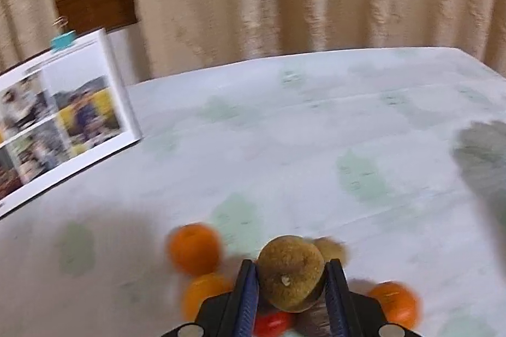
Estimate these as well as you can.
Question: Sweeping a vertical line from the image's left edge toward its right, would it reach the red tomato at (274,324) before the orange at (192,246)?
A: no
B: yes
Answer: A

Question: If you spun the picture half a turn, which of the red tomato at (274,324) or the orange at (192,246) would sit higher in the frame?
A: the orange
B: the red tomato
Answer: B

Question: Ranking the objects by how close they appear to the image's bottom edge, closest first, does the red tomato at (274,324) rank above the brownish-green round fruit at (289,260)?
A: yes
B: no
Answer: A

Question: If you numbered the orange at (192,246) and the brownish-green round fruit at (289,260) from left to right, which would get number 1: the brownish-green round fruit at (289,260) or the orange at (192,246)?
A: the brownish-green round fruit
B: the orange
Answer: B

